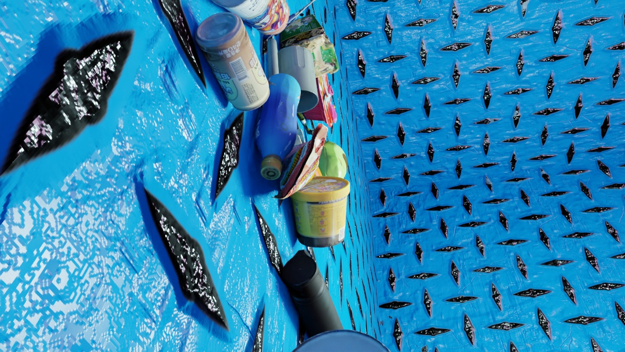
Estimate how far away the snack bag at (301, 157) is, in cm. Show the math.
Opposite edges: (318, 124), (286, 198)
True span across the line of sight: about 13.0 cm
Span in the image = sqrt((318 - 286)^2 + (198 - 124)^2) = 81 px
Focal length: about 450 px
Depth = focal length * true span / span in the image = 450 * 13.0 / 81 = 72.2 cm
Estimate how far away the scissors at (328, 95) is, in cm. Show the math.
Opposite edges: (322, 75), (336, 121)
True span across the line of sight: about 12.1 cm
Span in the image = sqrt((336 - 322)^2 + (121 - 75)^2) = 48 px
Depth = focal length * true span / span in the image = 450 * 12.1 / 48 = 113.4 cm
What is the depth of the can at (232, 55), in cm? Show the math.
Opposite edges: (210, 15), (257, 108)
True span across the line of sight: about 12.9 cm
Span in the image = sqrt((257 - 210)^2 + (108 - 15)^2) = 104 px
Depth = focal length * true span / span in the image = 450 * 12.9 / 104 = 55.8 cm
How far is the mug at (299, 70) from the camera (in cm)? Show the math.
Opposite edges: (269, 38), (311, 109)
True span across the line of sight: about 15.8 cm
Span in the image = sqrt((311 - 269)^2 + (109 - 38)^2) = 82 px
Depth = focal length * true span / span in the image = 450 * 15.8 / 82 = 86.7 cm
